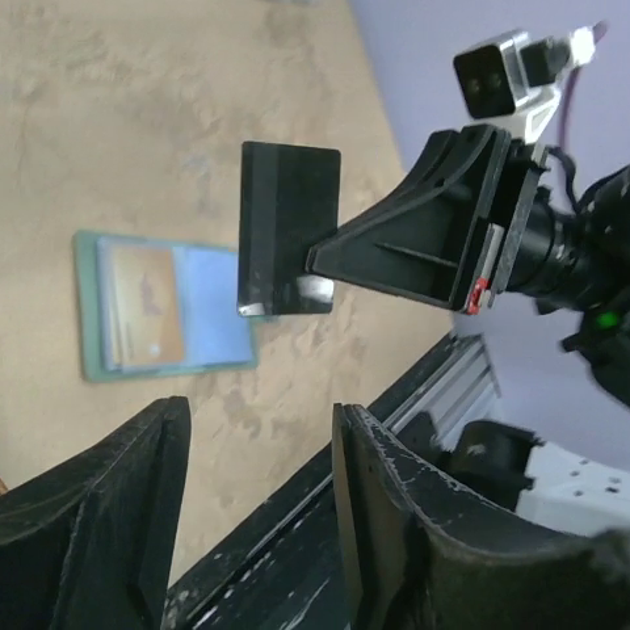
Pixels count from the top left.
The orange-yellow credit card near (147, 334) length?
~9.2 cm.

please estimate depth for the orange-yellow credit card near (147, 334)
~41.1 cm.

